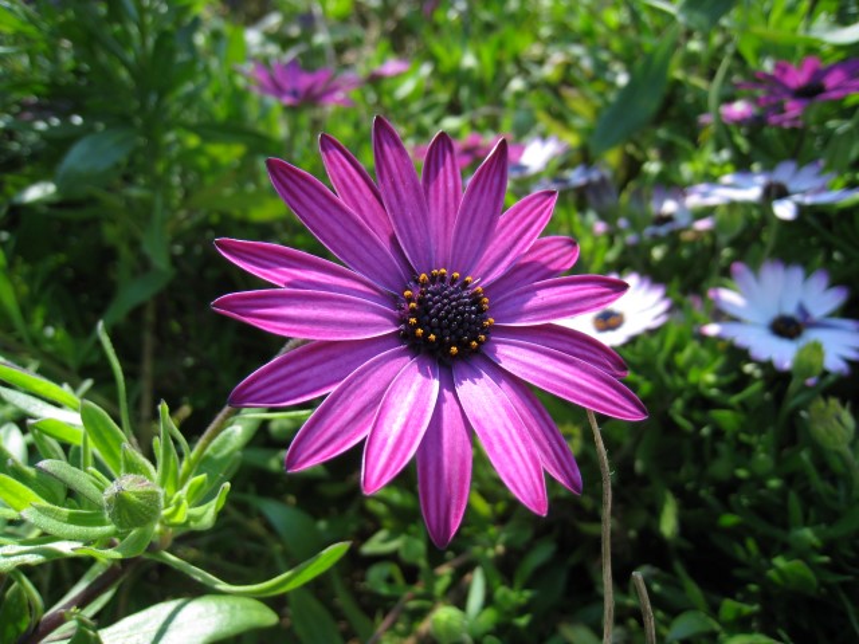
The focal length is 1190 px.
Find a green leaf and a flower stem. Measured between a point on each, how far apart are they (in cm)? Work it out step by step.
Green leaf: pixel (269, 585), depth ≈ 17.2 cm
Flower stem: pixel (220, 425), depth ≈ 17.4 cm
Difference across the image ≈ 2.4 cm
Depth difference = 17.4 − 17.2 = 0.2 cm
Distance = √(difference across the image² + depth difference²) = √(2.4² + 0.2²) = 2.4 cm
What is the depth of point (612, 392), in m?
0.169
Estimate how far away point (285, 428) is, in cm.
22.6
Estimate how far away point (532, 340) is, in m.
0.181
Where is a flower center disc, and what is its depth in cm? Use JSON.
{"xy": [444, 315], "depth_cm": 18.0}
